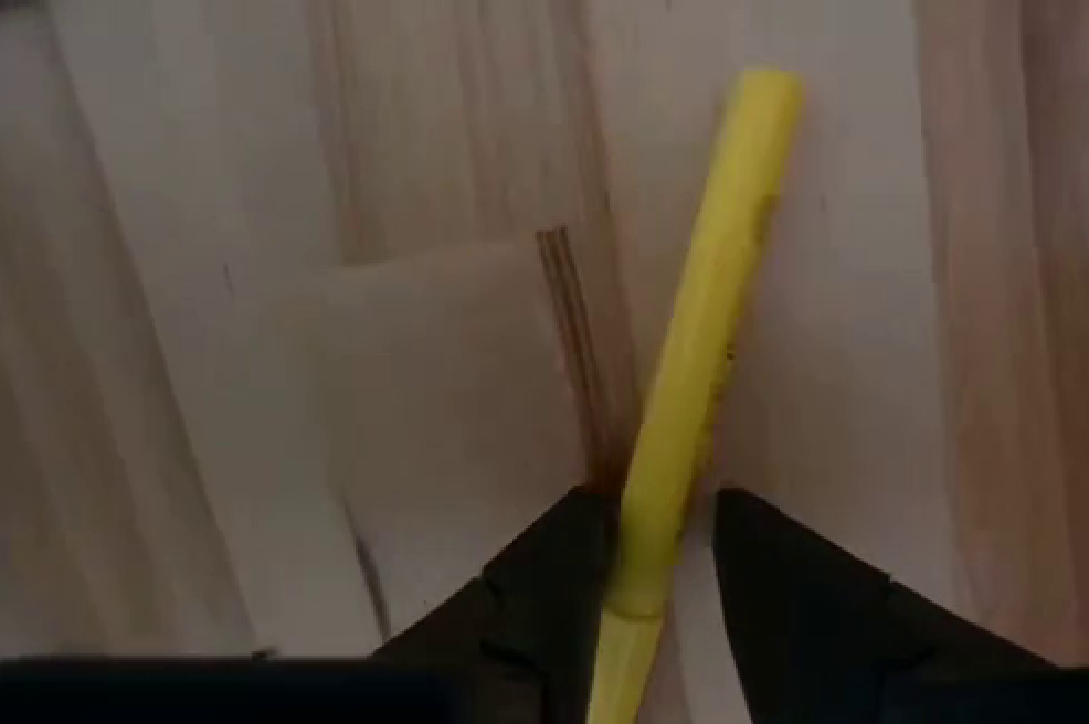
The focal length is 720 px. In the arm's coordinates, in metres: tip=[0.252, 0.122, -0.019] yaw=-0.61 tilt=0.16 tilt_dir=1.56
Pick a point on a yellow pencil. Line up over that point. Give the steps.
Yellow pencil: pixel (694, 352)
Spot straight below the gripper: (673, 528)
Error right in the image ≈ 0.003 m
Error up in the image ≈ 0.029 m
Image right, in the arm's axes = (cos(yaw), sin(yaw)) = (cos(-0.61), sin(-0.61)) = (0.820, -0.573)
Image up, in the arm's axes = (-sin(yaw), cos(yaw)) = (0.573, 0.820)
Move = error right · image right + error up · image up = 0.003 · (0.820, -0.573) + 0.029 · (0.573, 0.820) = (0.019, 0.022) m
New position = tip + move = (0.252, 0.122) + (0.019, 0.022) = (0.271, 0.144) m
Distance to move = √(0.019² + 0.022²) = 0.029 m
Lined up before moving (within 0.02 m)? 0.029 ≥ 0.02, so no
